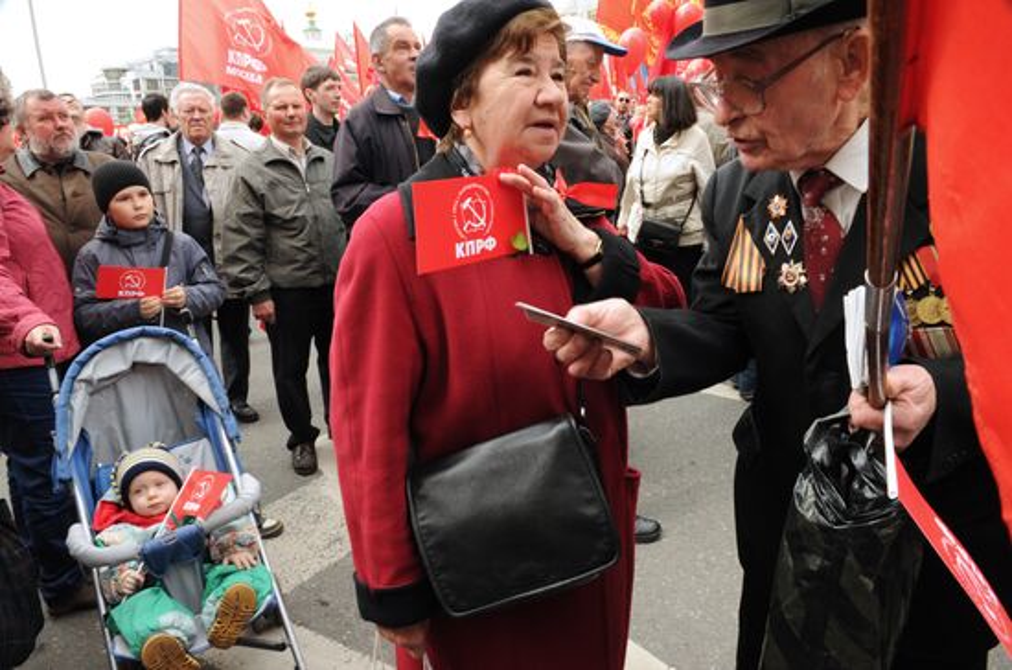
Q: Report the longest visible dimension of the child's shoe at pixel column 232, row 615. Give it in m.
A: 0.14
Q: how far is the child's hat at pixel column 144, row 466 from the black shoulder bag at pixel column 512, row 518 in real life
Give it in m.
A: 1.19
Q: the child's shoe at pixel column 232, row 615 how wide
Give it in m.
A: 0.07
Q: Test: the child's hat at pixel column 144, row 466 width greater than 0.06 m? True or false?
A: true
Q: How much is the width of the black shoulder bag at pixel column 512, row 518? Give it in m.
A: 0.28
